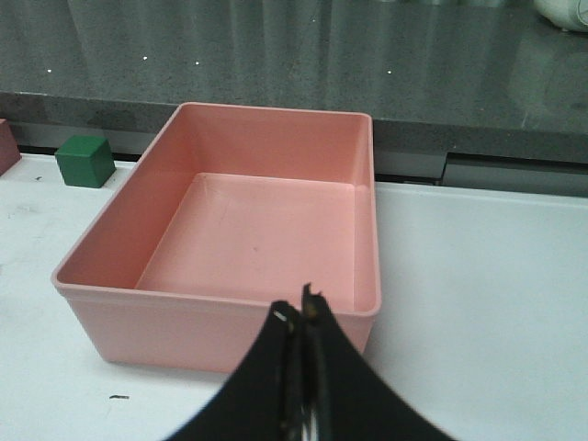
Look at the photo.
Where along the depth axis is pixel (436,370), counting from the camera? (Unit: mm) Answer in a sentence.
The camera sees pixel (436,370) at a depth of 395 mm.
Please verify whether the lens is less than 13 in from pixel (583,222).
Nope.
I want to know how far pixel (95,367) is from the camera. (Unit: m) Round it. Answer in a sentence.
Looking through the camera, pixel (95,367) is about 0.39 m away.
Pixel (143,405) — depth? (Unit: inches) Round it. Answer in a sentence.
The distance between the lens and pixel (143,405) is 14 in.
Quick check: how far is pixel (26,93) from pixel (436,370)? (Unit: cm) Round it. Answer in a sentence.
The estimated distance from pixel (436,370) to pixel (26,93) is 60 cm.
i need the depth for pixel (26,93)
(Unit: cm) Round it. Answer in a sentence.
The distance from the camera to pixel (26,93) is 60 cm.
